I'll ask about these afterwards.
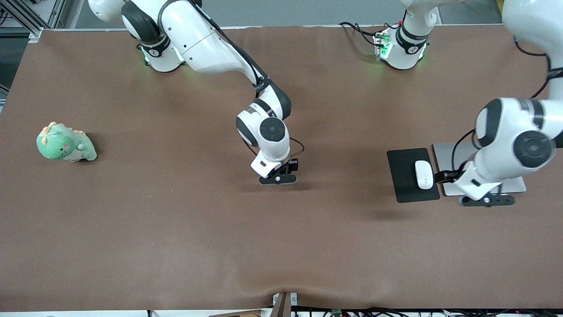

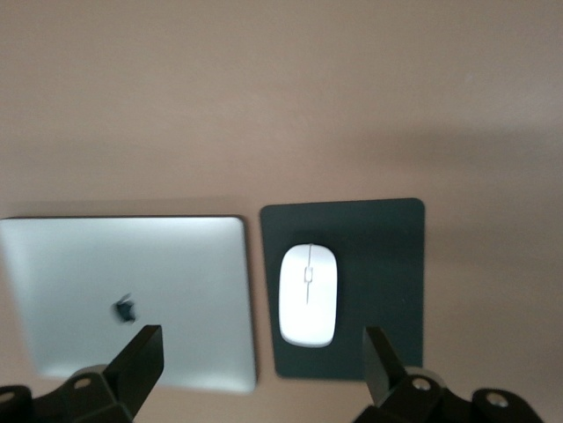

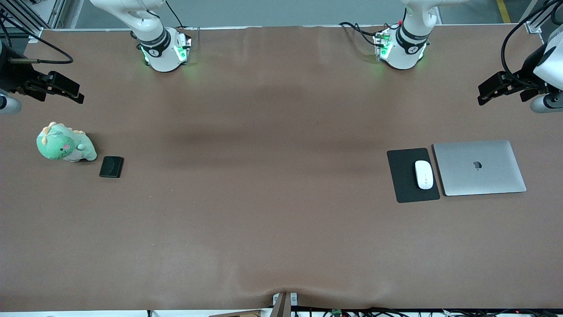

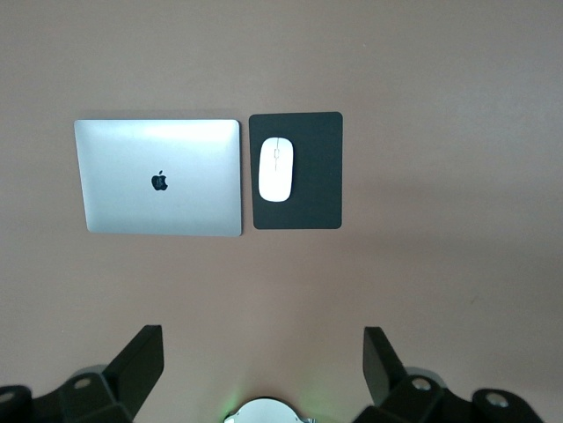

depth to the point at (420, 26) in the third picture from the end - 0.292 meters
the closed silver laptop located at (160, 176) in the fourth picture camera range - 0.627 meters
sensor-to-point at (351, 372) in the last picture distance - 0.701 meters
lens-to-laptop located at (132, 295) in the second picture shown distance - 0.391 meters
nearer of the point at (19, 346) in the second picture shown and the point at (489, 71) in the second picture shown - The point at (489, 71) in the second picture shown
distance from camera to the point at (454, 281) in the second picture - 0.340 meters
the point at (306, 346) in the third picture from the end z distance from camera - 0.367 meters
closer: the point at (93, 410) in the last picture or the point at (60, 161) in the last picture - The point at (93, 410) in the last picture
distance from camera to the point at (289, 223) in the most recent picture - 0.639 meters
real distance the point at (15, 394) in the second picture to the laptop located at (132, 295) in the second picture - 0.313 meters
